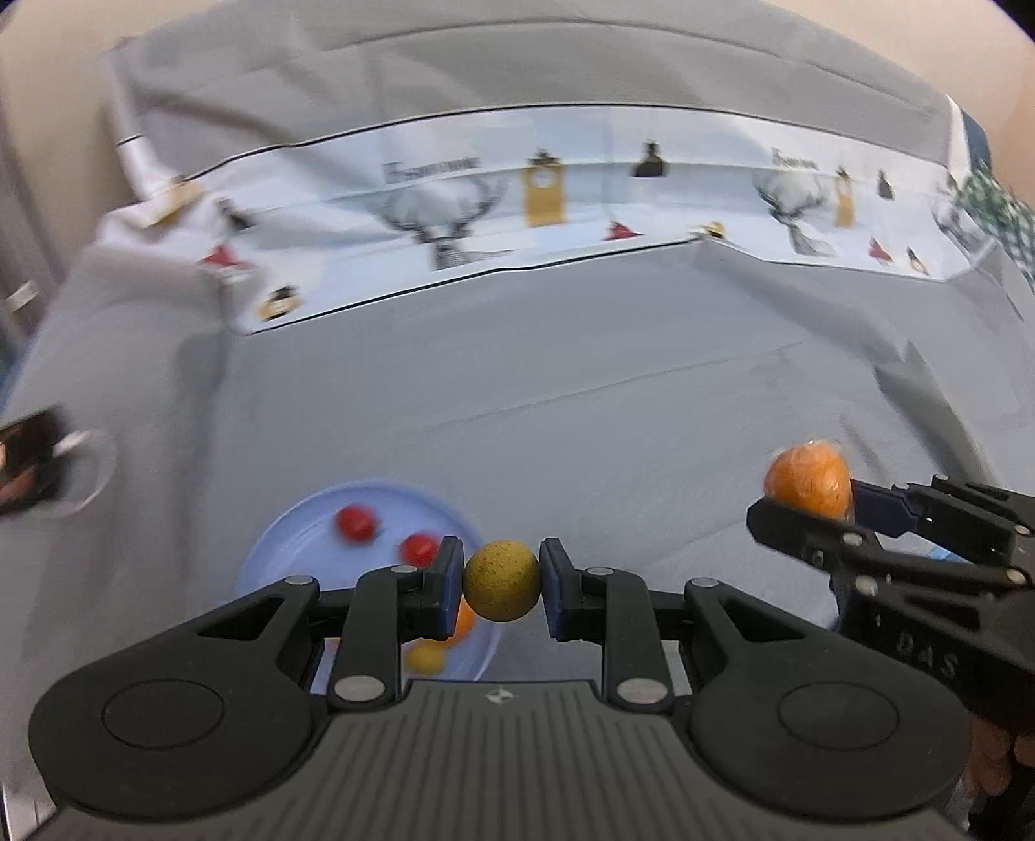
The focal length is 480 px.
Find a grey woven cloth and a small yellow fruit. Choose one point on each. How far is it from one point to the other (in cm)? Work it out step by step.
Grey woven cloth: pixel (583, 402), depth: about 47.6 cm
Small yellow fruit: pixel (502, 589), depth: about 12.5 cm
Difference across the image: about 10.8 cm
Depth difference = 47.6 - 12.5 = 35.1 cm
Straight-line distance = sqrt(difference across the image^2 + depth difference^2) = sqrt(10.8^2 + 35.1^2) = 36.7 cm
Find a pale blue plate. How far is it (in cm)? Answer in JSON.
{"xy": [285, 550], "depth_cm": 35.0}
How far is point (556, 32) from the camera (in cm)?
47.6
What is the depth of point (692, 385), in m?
0.493
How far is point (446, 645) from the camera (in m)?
0.314
